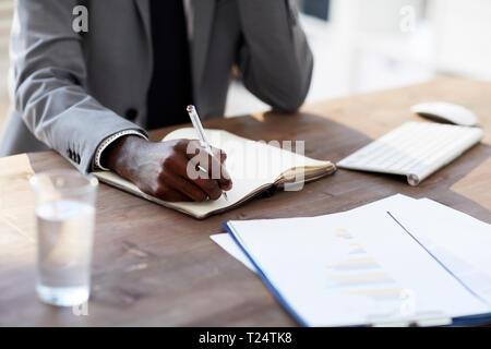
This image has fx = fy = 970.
<question>What depth would a depth sensor at the camera report for the open notebook? Measure in cm. Number only.</question>
<answer>115</answer>
<question>Farther one, the white keyboard or the spot at (376, 96)?</question>
<answer>spot at (376, 96)</answer>
<question>nearer the camera? the glass of water at (64, 236) or the white pen</question>
<answer>glass of water</answer>
<question>What's farther from the viewpoint: the computer mouse at (445, 112) or the white dress shirt cuff?</question>
<answer>computer mouse</answer>
<question>Length of the straight line joining the white dress shirt cuff at (109, 143) and the white keyboard at (414, 149)? Measure in cm. Number only.</question>
<answer>39</answer>
<question>How much distance separates the camera from the spot at (73, 49)? Measure in cm. Number only.</question>
<answer>129</answer>
<question>How much distance separates the camera from the spot at (49, 45)? Measure in cm. Number only.</question>
<answer>127</answer>
